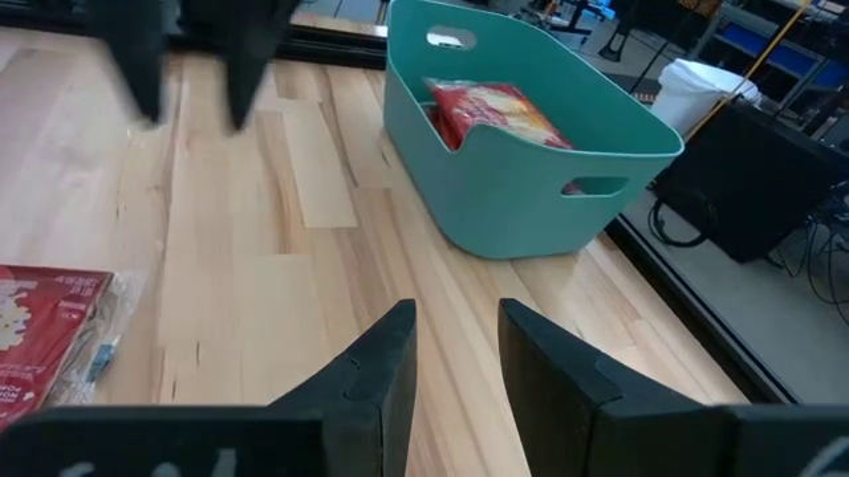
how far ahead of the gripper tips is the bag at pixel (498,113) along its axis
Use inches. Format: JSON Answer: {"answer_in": 12.6}
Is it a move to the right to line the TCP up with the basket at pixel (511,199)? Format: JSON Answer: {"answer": true}
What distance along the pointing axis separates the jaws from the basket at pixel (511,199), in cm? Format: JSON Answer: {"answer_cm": 19.7}
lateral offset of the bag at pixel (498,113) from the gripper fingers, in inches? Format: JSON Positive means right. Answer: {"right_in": 2.3}
